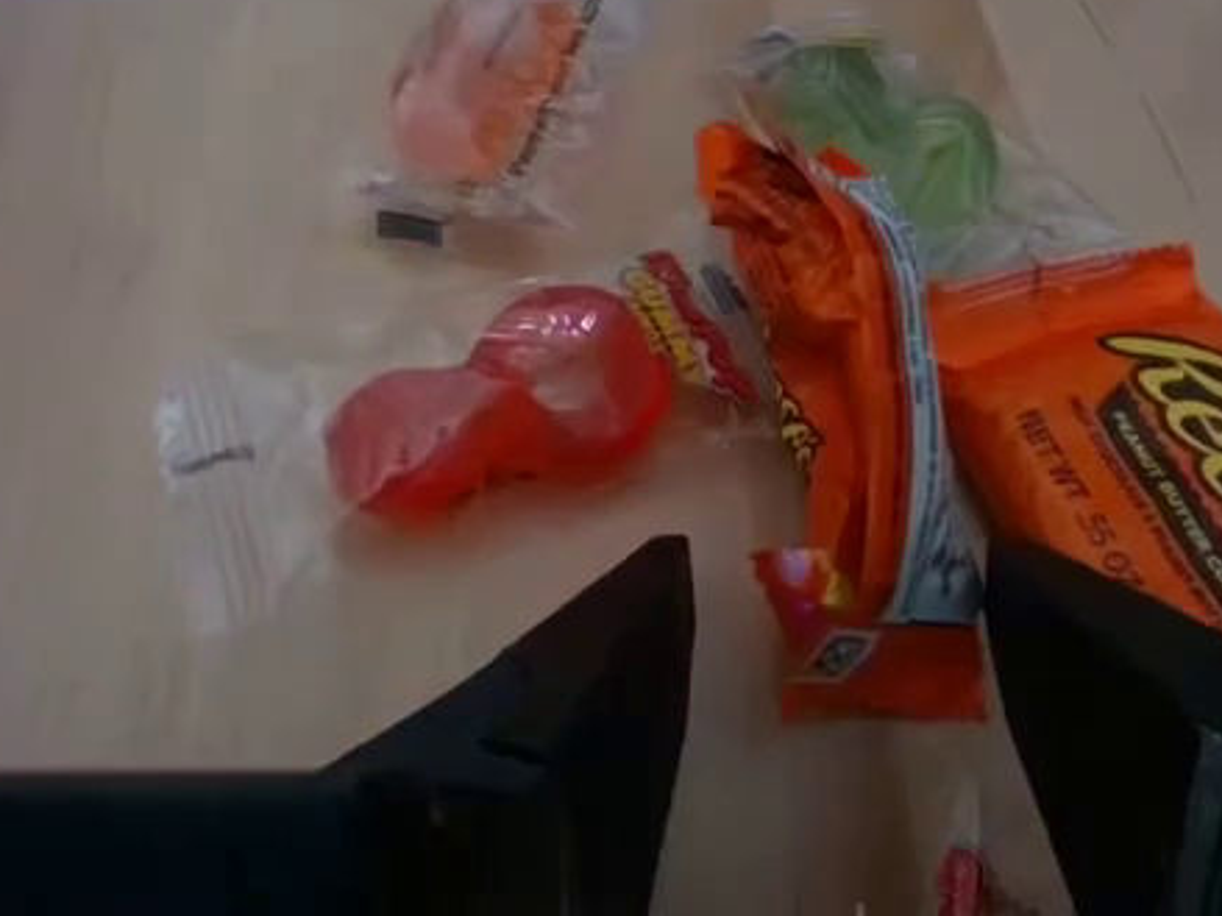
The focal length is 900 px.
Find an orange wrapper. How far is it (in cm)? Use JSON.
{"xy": [869, 591], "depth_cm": 9.8}
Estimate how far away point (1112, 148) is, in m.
0.169
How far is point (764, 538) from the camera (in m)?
0.115
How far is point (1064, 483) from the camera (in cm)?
11.3
